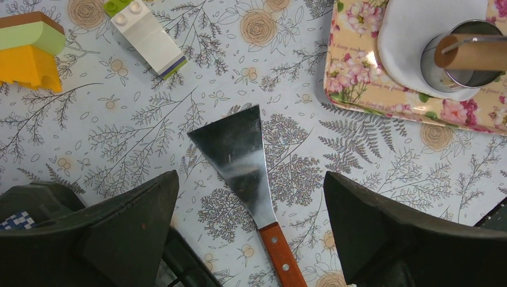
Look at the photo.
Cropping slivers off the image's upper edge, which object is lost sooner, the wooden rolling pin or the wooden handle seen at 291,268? the wooden rolling pin
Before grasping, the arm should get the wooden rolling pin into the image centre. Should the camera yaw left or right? right
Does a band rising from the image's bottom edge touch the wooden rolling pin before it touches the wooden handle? no
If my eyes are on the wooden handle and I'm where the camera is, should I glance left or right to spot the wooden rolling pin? right
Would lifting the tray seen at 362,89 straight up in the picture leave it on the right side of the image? yes
